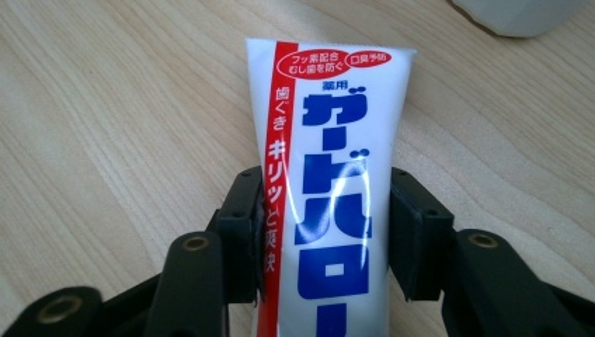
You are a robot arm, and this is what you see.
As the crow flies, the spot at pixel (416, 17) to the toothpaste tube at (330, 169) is 9.2 cm.
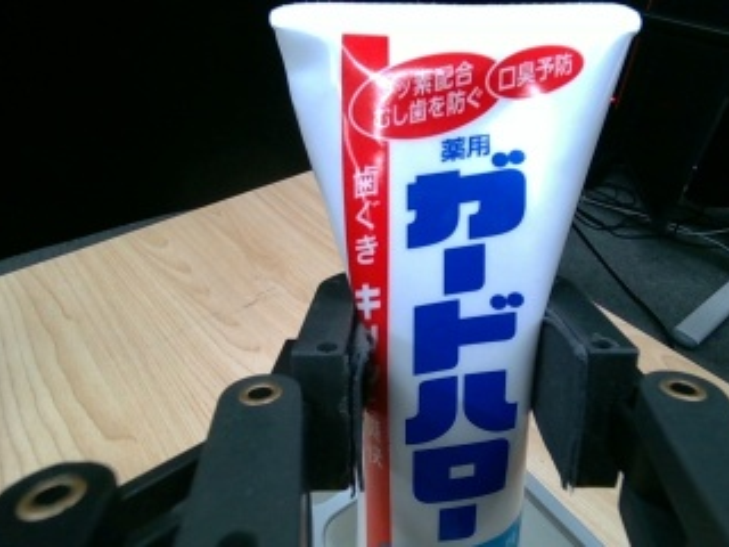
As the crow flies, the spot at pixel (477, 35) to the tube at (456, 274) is 3.4 cm.
